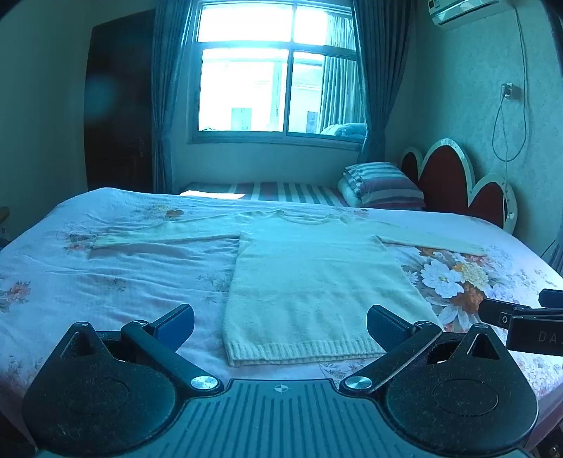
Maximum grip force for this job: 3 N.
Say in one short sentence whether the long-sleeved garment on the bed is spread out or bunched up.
The garment is spread out flat on the bed.
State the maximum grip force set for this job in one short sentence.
The maximum grip force is 3 N.
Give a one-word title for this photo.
Bedroom
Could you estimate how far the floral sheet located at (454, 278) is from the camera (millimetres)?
546 mm
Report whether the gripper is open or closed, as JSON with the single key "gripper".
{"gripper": "open"}
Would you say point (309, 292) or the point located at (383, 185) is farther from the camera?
the point located at (383, 185)
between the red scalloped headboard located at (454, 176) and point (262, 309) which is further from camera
the red scalloped headboard located at (454, 176)
